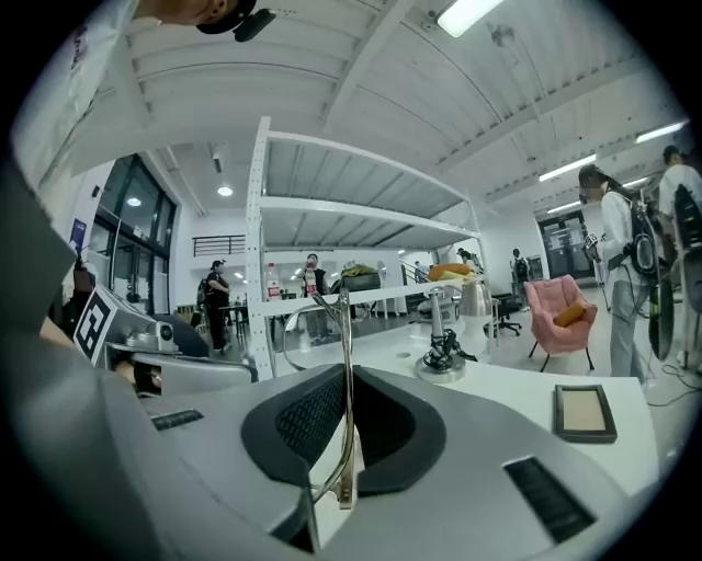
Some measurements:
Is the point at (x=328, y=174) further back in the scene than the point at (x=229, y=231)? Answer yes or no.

no

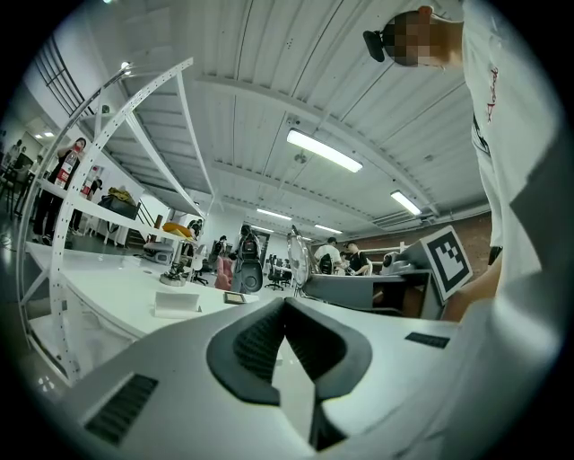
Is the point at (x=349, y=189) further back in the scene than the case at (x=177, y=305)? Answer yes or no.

yes

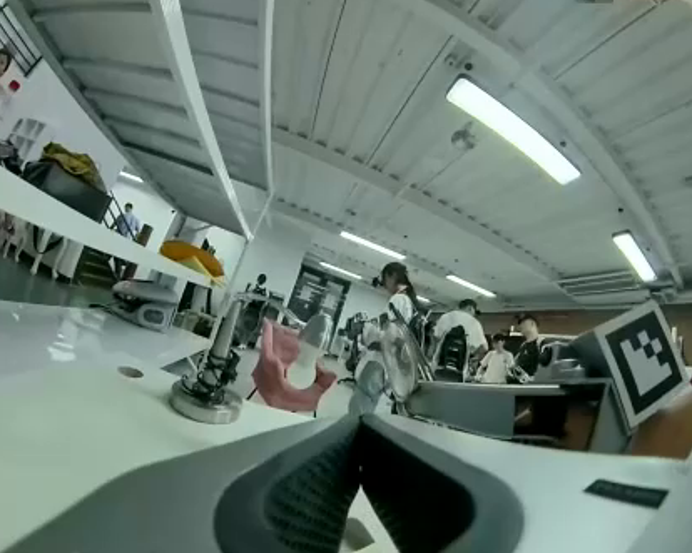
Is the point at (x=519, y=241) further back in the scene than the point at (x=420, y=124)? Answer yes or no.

yes

